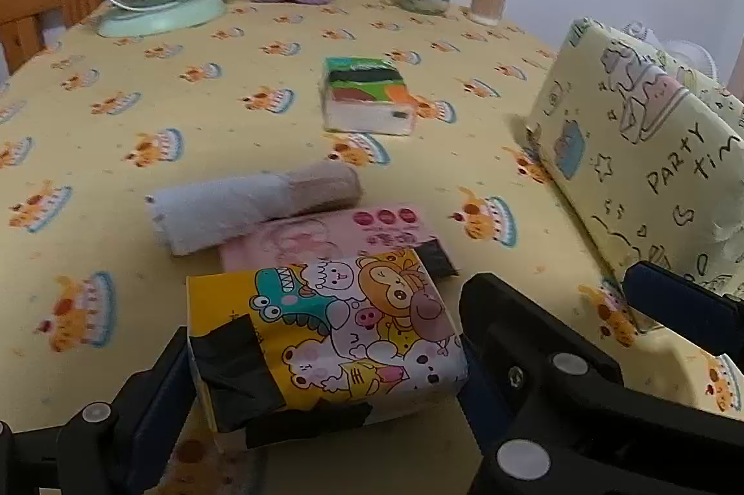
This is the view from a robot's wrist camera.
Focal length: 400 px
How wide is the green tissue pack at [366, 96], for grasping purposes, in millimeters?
57 millimeters
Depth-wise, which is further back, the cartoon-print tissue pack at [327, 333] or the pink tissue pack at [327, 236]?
the pink tissue pack
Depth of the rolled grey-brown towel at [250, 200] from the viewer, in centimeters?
16 centimeters
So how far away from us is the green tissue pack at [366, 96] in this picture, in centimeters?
23 centimeters
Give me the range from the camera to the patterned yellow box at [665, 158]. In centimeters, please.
12 centimeters
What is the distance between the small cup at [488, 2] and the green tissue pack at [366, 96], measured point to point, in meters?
0.45 meters
